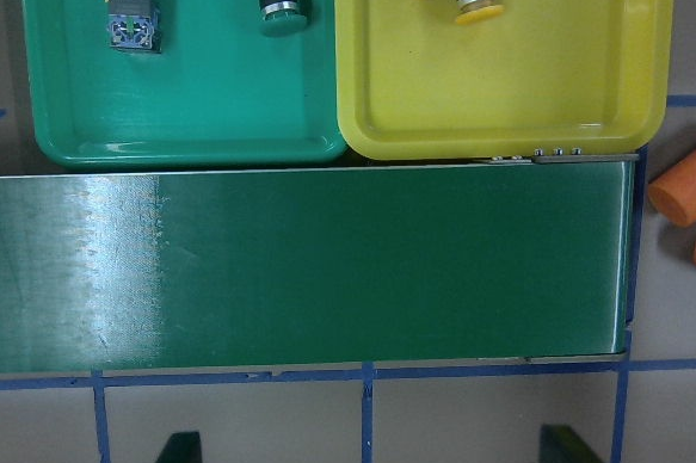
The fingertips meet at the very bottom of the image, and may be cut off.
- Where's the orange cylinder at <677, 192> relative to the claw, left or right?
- I'm going with right.
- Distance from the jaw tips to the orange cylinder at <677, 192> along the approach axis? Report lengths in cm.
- The orange cylinder at <677, 192>: 30 centimetres.
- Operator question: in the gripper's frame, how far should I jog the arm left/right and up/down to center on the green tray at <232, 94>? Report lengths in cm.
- Aligning the claw with the green tray at <232, 94> in the gripper frame takes 9 centimetres to the left and 14 centimetres up.
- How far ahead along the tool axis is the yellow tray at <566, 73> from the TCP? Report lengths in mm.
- 324 millimetres ahead.
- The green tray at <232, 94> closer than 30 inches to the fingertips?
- Yes
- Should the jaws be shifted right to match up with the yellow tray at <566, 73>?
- Yes
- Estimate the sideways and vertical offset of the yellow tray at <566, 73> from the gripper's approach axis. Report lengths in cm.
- You'd move 19 centimetres to the right and 16 centimetres up.
